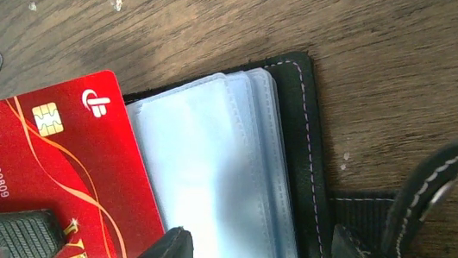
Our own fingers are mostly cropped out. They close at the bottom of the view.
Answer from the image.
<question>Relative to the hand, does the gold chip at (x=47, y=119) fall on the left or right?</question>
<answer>Left, that's it.</answer>
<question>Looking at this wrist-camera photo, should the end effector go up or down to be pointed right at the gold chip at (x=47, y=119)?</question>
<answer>The answer is up.</answer>
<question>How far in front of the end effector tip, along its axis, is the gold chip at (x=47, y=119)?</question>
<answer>The gold chip at (x=47, y=119) is 1.4 inches ahead.</answer>
